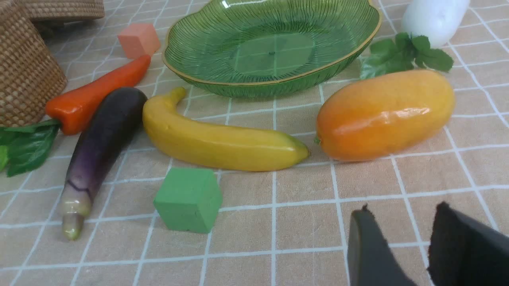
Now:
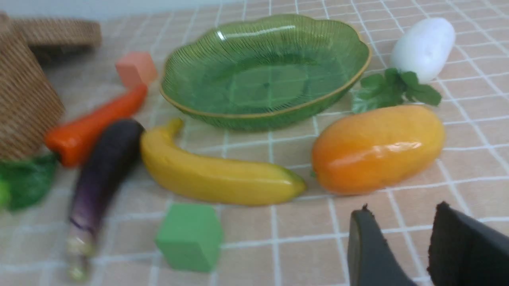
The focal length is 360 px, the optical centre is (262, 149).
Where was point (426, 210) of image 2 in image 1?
[429, 177]
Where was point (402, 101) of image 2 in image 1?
[412, 67]
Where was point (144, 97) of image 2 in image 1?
[147, 67]
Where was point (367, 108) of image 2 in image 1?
[376, 74]
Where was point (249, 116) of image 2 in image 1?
[251, 82]
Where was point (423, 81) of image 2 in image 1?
[435, 46]
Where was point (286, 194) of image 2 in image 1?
[288, 160]
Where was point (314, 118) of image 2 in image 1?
[320, 86]
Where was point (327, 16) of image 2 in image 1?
out of view
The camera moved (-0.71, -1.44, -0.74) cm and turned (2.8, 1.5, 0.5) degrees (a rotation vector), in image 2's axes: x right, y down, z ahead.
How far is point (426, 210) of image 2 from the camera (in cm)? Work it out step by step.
In image 1: (429, 177)
Lens distortion: small
Without the rotation = (429, 177) rotated by (-2.8, -1.5, -0.5) degrees = (419, 193)
Shift in y = 193 - 210 = -17 px
Pixels from centre = 193 - 149 = 44 px
Depth = (focal length * move down - pixels from centre * move ahead) / shift = (360 * (-1.44) - 44 * (-0.74)) / (-17) = (-518.4 - (-32.56)) / (-17) = -485.84 / (-17) = 28.6 cm
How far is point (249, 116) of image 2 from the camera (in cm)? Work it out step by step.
In image 1: (251, 82)
Lens distortion: small
Without the rotation = (251, 82) rotated by (-2.8, -1.5, -0.5) degrees = (241, 100)
Shift in y = 100 - 116 = -16 px
Pixels from centre = 100 - 149 = -49 px
Depth = (focal length * move down - pixels from centre * move ahead) / shift = (360 * (-1.44) - (-49) * (-0.74)) / (-16) = (-518.4 - 36.26) / (-16) = -554.66 / (-16) = 34.7 cm
